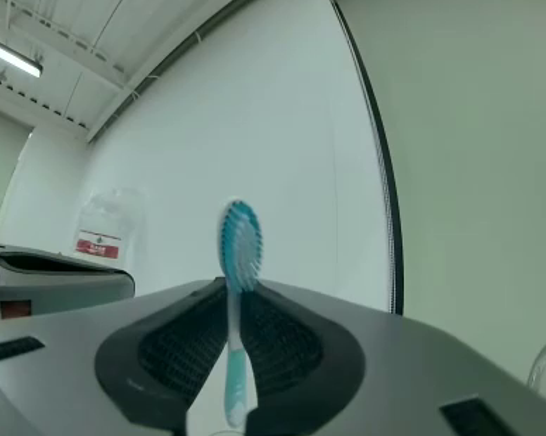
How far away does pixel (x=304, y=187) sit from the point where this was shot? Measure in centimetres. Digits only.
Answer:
51.4
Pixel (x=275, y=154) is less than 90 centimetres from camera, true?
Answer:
yes
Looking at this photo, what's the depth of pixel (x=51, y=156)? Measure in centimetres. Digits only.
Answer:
219.3
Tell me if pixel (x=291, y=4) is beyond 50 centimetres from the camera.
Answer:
yes
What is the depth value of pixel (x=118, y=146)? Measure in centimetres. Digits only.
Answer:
155.5
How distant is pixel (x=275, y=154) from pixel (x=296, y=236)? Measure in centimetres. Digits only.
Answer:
24.3
